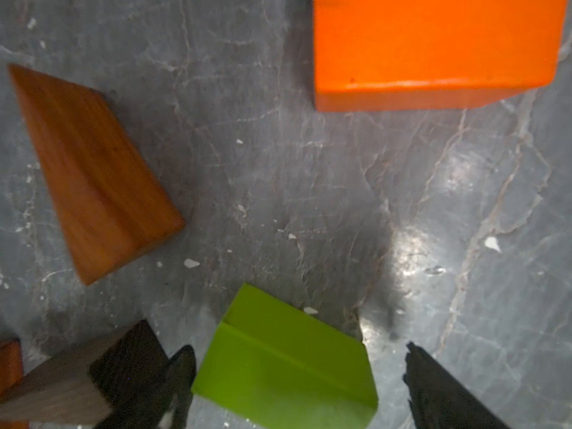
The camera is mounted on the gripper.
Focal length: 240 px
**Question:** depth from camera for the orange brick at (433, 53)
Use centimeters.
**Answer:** 6.4 cm.

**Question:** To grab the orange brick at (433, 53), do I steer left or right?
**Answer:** Right.

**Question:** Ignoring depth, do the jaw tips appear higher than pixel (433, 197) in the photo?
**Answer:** No.

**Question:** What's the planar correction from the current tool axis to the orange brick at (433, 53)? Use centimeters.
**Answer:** 3.3 cm right, then 9.5 cm up.

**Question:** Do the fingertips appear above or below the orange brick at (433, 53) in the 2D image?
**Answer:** Below.

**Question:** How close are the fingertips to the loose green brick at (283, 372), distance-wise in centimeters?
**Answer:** 1.4 cm.

